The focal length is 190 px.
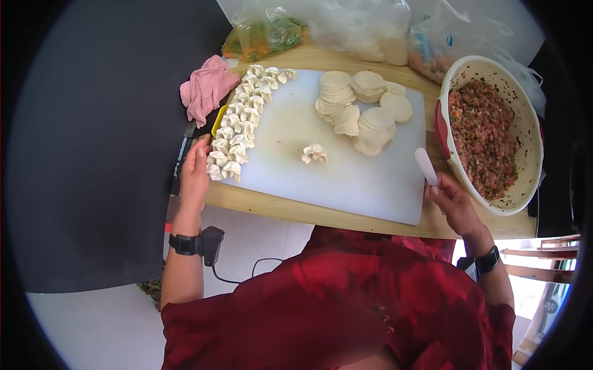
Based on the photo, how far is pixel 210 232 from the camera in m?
0.306

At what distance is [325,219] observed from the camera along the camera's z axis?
0.344 m

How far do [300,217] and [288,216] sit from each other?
0.076ft

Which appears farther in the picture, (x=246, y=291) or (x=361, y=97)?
(x=361, y=97)

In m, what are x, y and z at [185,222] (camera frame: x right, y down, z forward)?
(-0.190, 0.065, 0.285)

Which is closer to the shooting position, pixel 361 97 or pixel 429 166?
pixel 429 166

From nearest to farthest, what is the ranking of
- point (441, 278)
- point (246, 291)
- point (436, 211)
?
1. point (441, 278)
2. point (246, 291)
3. point (436, 211)

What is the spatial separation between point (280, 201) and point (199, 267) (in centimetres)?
20.6

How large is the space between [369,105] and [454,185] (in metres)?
0.228

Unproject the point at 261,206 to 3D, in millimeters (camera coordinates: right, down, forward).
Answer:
(-66, 43, 368)

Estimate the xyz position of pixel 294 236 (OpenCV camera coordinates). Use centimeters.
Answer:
(-0.7, 29.8, 108.1)

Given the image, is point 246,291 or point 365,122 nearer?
point 246,291

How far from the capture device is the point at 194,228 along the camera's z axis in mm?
300

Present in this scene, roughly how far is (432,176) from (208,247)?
399 millimetres

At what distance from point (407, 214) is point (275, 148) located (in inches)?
11.06

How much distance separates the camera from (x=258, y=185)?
1.215 ft

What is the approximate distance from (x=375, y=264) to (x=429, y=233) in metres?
0.192

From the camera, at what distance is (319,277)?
21.7 cm

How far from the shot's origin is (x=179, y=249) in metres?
0.273

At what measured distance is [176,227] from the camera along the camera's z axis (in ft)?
0.920

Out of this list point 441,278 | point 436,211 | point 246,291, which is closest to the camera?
point 441,278

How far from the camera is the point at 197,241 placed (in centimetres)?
30.1

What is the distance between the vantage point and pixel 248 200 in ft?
1.234
